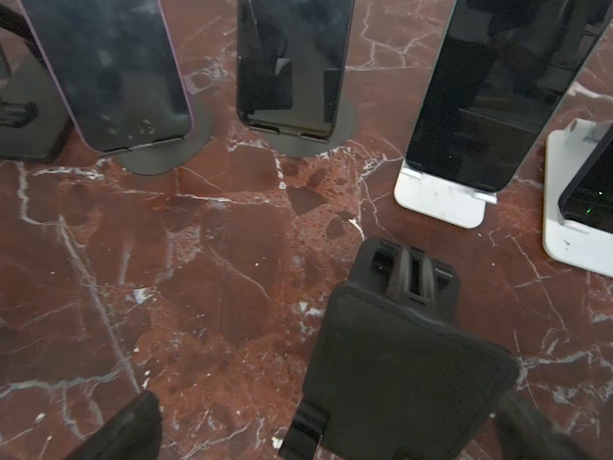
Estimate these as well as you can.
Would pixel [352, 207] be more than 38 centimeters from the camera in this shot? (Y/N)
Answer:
N
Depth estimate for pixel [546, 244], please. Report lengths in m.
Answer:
0.228
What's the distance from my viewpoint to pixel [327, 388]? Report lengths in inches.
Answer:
5.5
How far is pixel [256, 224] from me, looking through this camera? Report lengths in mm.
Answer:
253
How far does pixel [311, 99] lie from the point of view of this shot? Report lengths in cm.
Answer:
22.7
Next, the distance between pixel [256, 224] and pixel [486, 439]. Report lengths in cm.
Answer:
19.1
